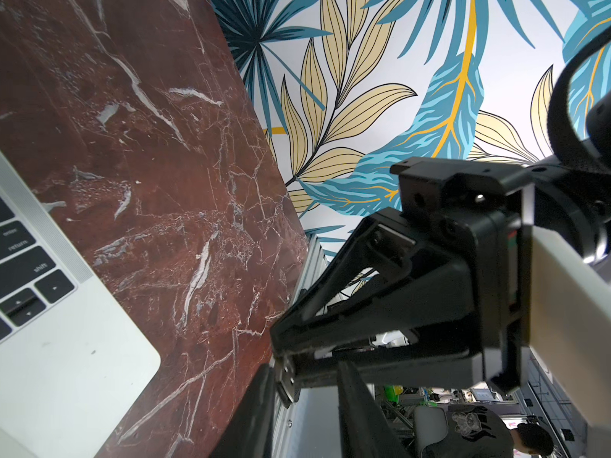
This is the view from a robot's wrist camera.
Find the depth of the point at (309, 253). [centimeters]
68 centimeters.
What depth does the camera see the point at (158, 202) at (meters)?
0.28 meters.
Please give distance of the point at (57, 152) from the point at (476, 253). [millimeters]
290 millimeters.
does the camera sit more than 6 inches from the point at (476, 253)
No.
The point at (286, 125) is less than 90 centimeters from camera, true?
Yes.
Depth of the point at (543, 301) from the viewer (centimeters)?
9 centimeters.
